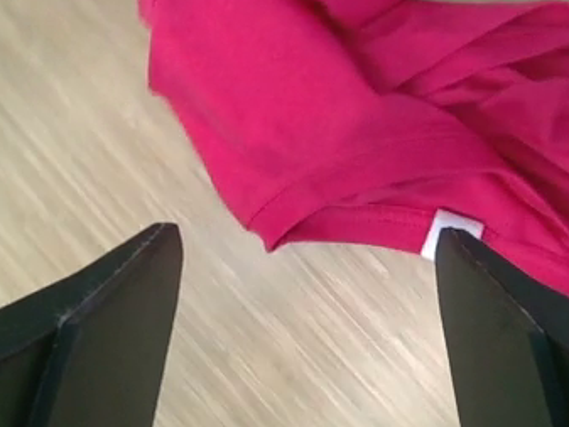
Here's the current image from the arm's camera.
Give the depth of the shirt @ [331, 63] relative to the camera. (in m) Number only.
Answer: 0.319
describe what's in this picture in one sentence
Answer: a crumpled bright pink piece of fabric with a small white tag lies on a light wood-look surface, with two dark gripper fingers at the bottom corners.
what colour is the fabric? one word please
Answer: pink
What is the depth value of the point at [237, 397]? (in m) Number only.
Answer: 0.414
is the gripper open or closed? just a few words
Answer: it's open
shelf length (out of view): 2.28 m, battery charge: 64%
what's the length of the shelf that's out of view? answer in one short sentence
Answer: the shelf is 2.28 m long.
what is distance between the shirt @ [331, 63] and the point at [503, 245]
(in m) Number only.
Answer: 0.135
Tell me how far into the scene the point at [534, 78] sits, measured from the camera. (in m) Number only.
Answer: 0.323
